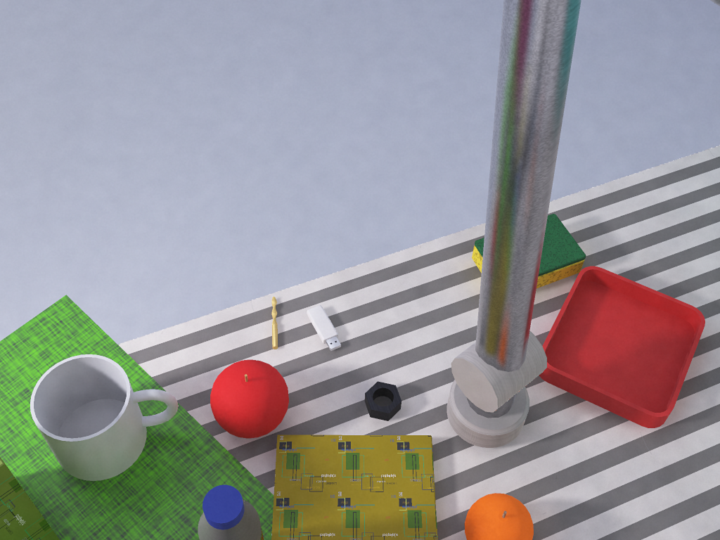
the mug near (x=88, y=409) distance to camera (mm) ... 872
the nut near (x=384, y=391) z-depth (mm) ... 884
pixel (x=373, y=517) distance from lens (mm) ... 803
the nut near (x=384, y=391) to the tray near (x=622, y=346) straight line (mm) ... 258
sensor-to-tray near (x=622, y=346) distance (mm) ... 929
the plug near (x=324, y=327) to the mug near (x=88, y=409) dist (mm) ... 250
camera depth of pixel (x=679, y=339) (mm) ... 935
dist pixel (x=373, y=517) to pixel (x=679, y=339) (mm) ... 382
